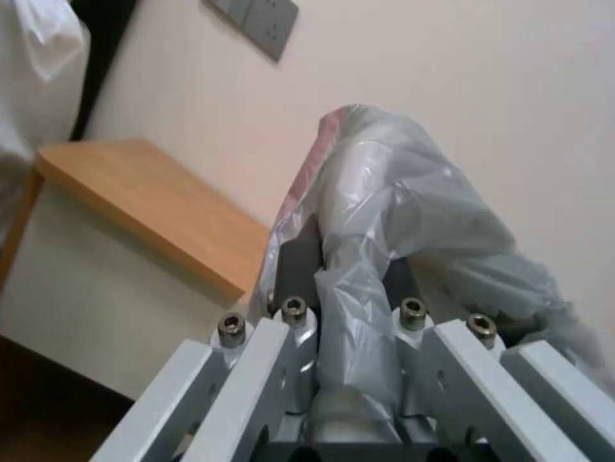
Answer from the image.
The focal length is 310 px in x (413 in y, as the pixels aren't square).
**Looking at this photo, what's the depth of the point at (x=73, y=159), in m?**
~0.340 m

**Looking at this photo, what's the depth of the point at (x=86, y=349), in m?**
~0.352 m

**Looking at this photo, what's the depth of the point at (x=287, y=113), in m?**
~0.664 m

**Looking at this photo, what's the depth of the point at (x=52, y=127), in m?**
~0.455 m

**Looking at this photo, what's the depth of the point at (x=106, y=126), in m?**
~0.610 m

**Looking at this photo, what's the depth of the point at (x=68, y=210), in m?**
~0.323 m

